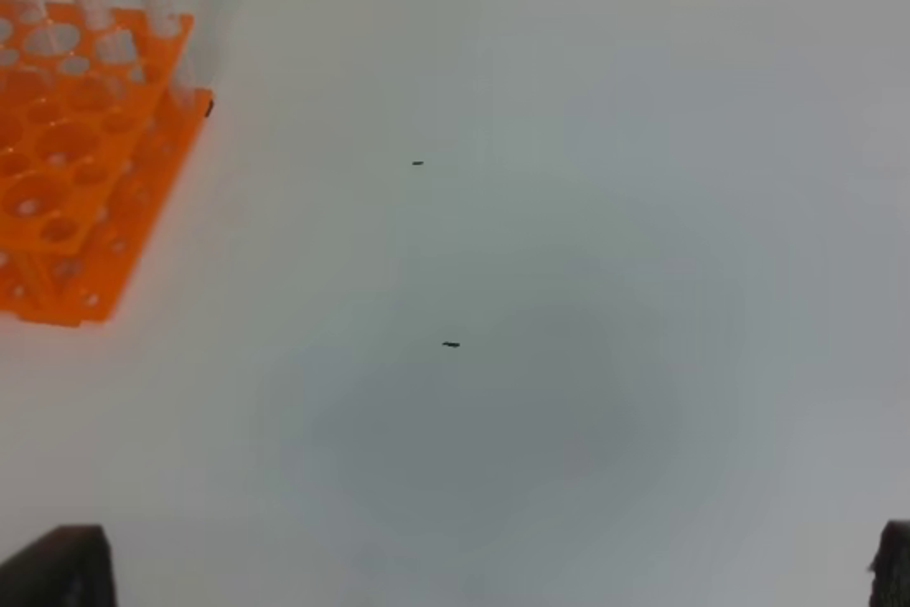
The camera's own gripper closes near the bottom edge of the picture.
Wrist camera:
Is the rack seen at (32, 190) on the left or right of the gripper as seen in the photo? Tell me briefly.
The rack seen at (32, 190) lies to the gripper's left.
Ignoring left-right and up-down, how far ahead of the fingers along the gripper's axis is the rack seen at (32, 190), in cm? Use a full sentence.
Ignoring sideways offset, the rack seen at (32, 190) is ahead of the fingertips along the gripper's pointing direction by 34.8 cm.
